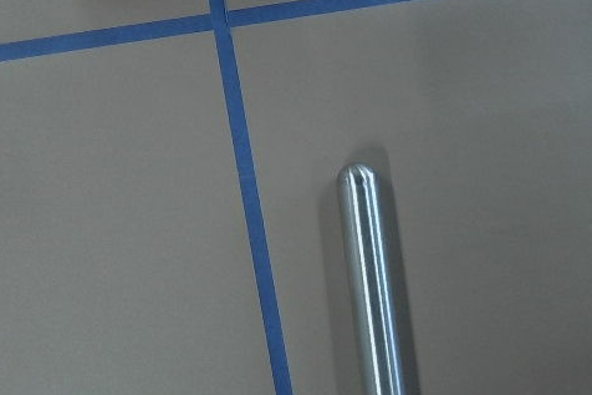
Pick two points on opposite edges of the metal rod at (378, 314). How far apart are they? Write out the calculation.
Physical size ≈ 2.2 cm
Opposite edges: (355, 318), (392, 313)
Size in the image = √((392 - 355)² + (318 - 313)²) = 37 px
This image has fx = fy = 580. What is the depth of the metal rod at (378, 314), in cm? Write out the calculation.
Depth = focal length × physical size / size in the image = 580 × 2.2 / 37 = 34.5 cm
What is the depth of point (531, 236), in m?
0.357
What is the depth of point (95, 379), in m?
0.336
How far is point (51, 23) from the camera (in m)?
0.332
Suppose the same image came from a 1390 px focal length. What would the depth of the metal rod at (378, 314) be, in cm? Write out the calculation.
Depth = focal length × physical size / size in the image = 1390 × 2.2 / 37 = 82.6 cm
